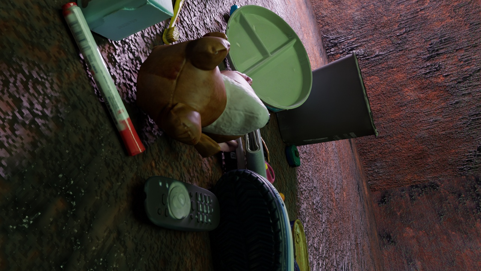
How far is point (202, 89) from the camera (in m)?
0.353
